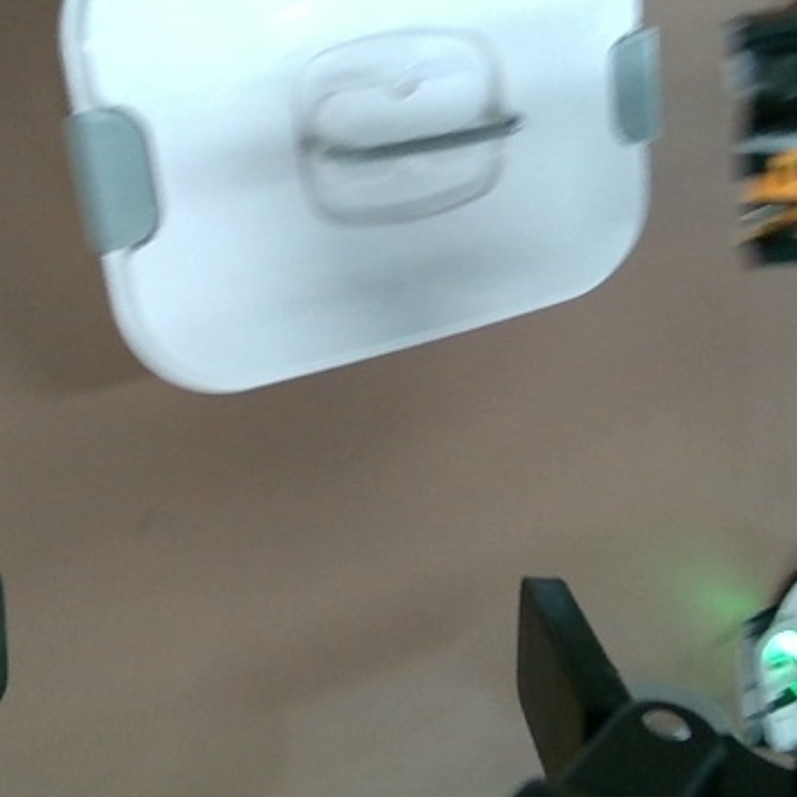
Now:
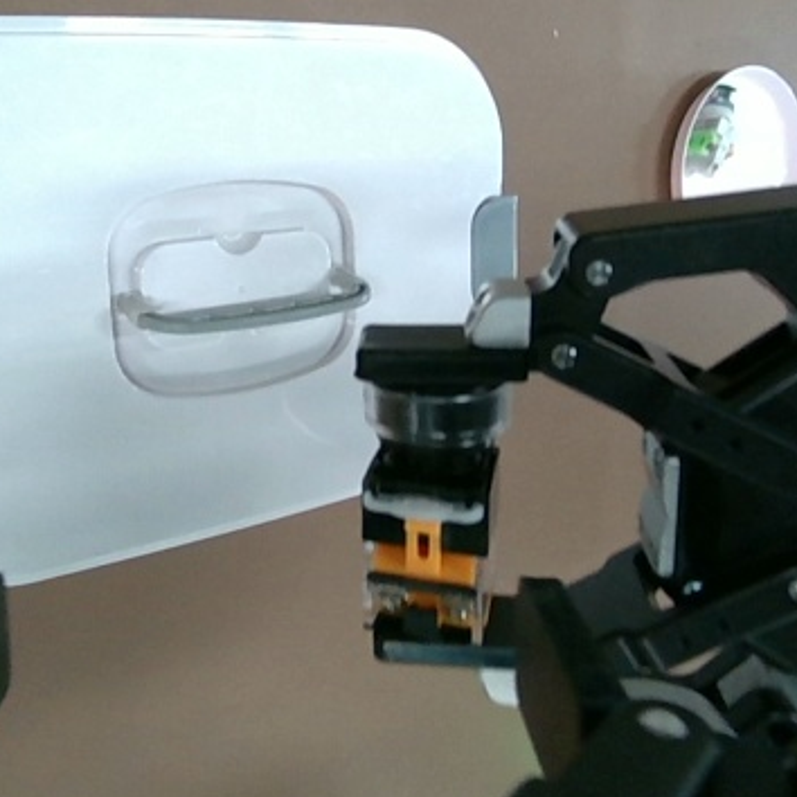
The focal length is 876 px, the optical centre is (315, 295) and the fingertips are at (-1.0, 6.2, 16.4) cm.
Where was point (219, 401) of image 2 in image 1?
[397, 229]
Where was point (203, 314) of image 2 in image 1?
[377, 150]
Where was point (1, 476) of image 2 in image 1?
[227, 292]
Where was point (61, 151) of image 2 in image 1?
[250, 14]
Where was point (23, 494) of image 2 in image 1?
[246, 307]
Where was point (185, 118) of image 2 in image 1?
out of view
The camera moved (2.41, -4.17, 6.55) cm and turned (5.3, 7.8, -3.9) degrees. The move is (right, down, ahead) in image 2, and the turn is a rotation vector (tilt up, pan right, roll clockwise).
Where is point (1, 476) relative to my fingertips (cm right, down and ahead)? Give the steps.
In image 1: (227, 292)
Lens distortion: small
Without the rotation = (227, 292) rotated by (-5.3, -7.8, 3.9) degrees = (101, 364)
Parallax in y = 364 - 476 = -112 px
Pixels from centre = 364 - 295 = 69 px
Depth = (focal length * move down - pixels from centre * move ahead) / parallax = (876 * (-4.17) - 69 * 6.55) / (-112) = (-3652.92 - 451.95) / (-112) = -4104.87 / (-112) = 36.7 cm
Right of the camera = (x - centre x) * depth / focal length = (1 - 315) * 36.7 / 876 = -13.2 cm
Down from the camera = (y - centre y) * depth / focal length = (476 - 295) * 36.7 / 876 = 7.6 cm
Offset = (right, down, depth) - fingertips = (-13.2, 7.6, 36.7) - (-1.0, 6.2, 16.4) = (-12.2, 1.4, 20.3) cm
If I closed now, would that point be between the fingertips? no
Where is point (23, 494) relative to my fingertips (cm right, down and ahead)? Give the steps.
In image 1: (246, 307)
Lens distortion: small
Without the rotation = (246, 307) rotated by (-5.3, -7.8, 3.9) degrees = (120, 381)
Parallax in y = 381 - 494 = -113 px
Pixels from centre = 381 - 295 = 86 px
Depth = (focal length * move down - pixels from centre * move ahead) / parallax = (876 * (-4.17) - 86 * 6.55) / (-113) = (-3652.92 - 563.3) / (-113) = -4216.22 / (-113) = 37.3 cm
Right of the camera = (x - centre x) * depth / focal length = (23 - 315) * 37.3 / 876 = -12.4 cm
Down from the camera = (y - centre y) * depth / focal length = (494 - 295) * 37.3 / 876 = 8.5 cm
Offset = (right, down, depth) - fingertips = (-12.4, 8.5, 37.3) - (-1.0, 6.2, 16.4) = (-11.4, 2.3, 20.9) cm
If I closed now, would that point be between the fingertips? no
